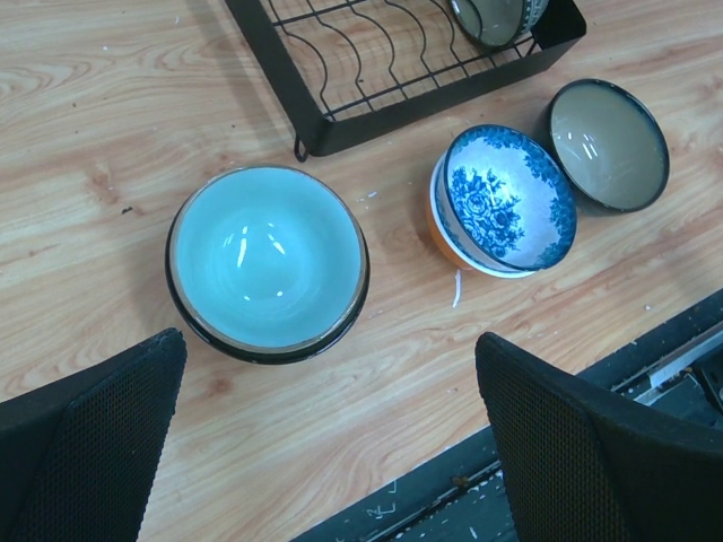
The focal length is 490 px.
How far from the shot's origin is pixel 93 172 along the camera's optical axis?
346mm

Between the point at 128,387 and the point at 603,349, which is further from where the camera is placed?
the point at 603,349

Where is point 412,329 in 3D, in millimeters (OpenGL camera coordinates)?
(41, -47, -396)

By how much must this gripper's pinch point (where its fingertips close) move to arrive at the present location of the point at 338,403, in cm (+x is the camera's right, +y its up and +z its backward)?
(-0.7, -7.9, -21.3)

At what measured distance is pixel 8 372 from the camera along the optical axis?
29.7 cm

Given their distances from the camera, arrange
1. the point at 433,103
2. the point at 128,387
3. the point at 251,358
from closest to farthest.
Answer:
1. the point at 128,387
2. the point at 251,358
3. the point at 433,103

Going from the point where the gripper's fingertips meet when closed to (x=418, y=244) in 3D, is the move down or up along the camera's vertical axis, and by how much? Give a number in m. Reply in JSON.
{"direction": "up", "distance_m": 0.042}

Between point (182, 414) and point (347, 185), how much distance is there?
8.65 inches

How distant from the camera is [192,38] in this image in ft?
1.31

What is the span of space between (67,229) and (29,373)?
100 millimetres

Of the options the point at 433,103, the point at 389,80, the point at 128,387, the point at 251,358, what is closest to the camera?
the point at 128,387

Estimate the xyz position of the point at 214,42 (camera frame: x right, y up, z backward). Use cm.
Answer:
(-12.5, 19.3, -40.4)

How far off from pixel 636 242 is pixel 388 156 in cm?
26.7

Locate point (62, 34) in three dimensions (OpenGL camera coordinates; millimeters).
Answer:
(-233, 184, -363)

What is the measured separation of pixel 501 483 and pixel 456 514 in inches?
1.76

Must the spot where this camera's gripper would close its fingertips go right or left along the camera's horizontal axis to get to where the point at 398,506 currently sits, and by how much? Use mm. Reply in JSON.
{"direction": "right", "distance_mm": 37}

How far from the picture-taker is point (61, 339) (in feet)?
1.02

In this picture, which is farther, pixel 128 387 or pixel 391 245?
pixel 391 245

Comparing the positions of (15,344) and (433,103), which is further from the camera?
(433,103)

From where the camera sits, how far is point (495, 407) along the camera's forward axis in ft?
0.44

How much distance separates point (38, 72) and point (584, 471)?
42.8cm

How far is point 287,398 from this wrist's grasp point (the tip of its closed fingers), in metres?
0.22

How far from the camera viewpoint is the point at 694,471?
61 millimetres

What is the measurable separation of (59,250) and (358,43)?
0.31m

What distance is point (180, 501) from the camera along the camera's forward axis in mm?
311

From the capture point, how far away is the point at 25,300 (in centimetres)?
31.1

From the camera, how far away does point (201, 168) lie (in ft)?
1.22
